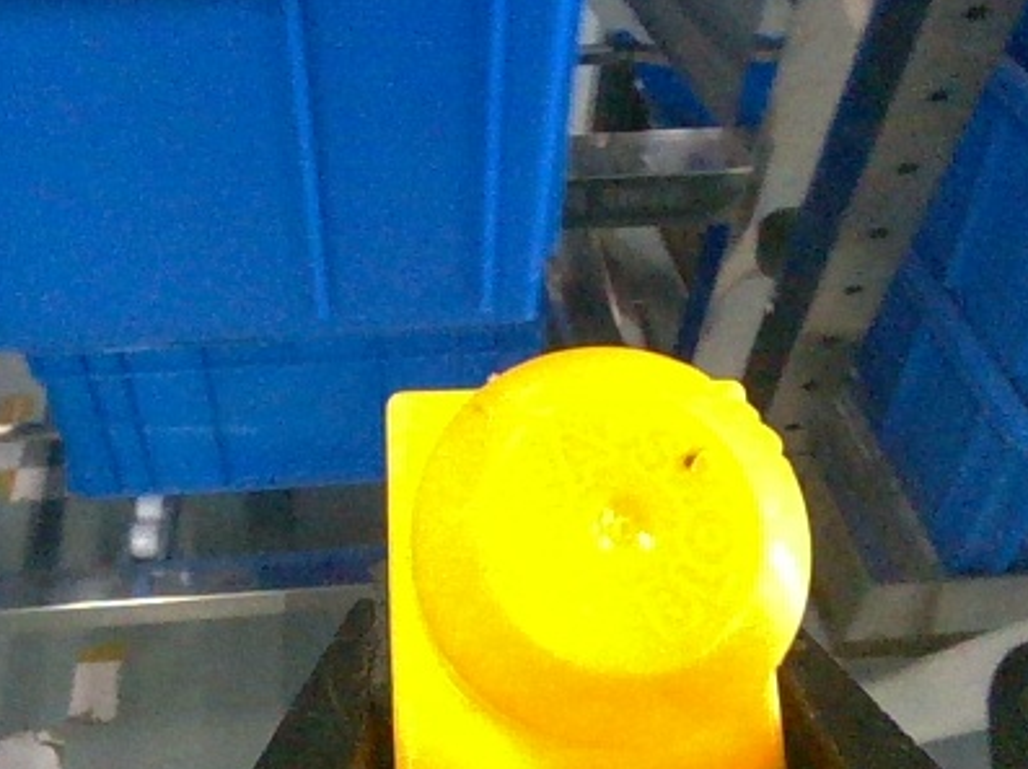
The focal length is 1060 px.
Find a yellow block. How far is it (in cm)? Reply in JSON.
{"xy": [599, 640], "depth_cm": 7.1}
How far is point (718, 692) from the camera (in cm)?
7.3
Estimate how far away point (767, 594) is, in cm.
7.2
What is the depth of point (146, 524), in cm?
91.5
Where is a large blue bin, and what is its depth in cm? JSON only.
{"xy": [107, 73], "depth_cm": 34.8}
